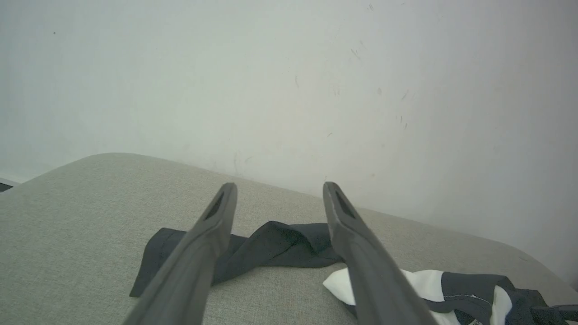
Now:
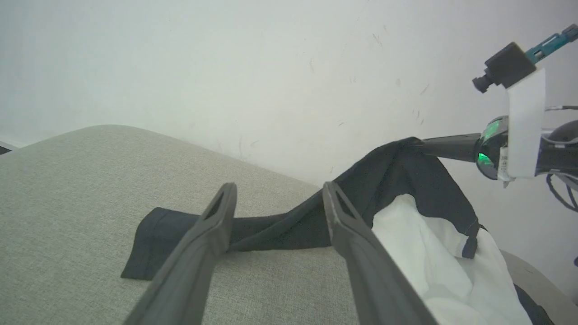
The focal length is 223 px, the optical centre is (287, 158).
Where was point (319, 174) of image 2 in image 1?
[314, 184]
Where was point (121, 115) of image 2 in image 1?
[117, 142]
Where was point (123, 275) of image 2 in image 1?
[132, 293]
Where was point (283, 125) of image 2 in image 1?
[275, 140]
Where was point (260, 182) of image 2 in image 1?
[257, 196]
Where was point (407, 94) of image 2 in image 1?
[389, 102]
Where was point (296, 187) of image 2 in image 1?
[292, 198]
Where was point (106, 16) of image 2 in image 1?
[98, 50]
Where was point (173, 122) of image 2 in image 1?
[168, 145]
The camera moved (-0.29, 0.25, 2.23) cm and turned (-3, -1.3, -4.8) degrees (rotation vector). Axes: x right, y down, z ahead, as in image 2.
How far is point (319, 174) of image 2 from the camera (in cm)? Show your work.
In image 1: (314, 184)
Lens distortion: small
With the camera's turn undone = (314, 184) rotated by (3, 1.3, 4.8) degrees = (317, 175)
Disparity in x = 317 - 319 = -2 px, too small to triangulate
Estimated depth ~ 62.4 cm
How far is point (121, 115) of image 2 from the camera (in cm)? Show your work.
In image 1: (117, 142)
Lens distortion: small
With the camera's turn undone = (117, 142) rotated by (3, 1.3, 4.8) degrees = (126, 117)
Disparity in x = 126 - 121 = 5 px, too small to triangulate
Estimated depth ~ 62.4 cm
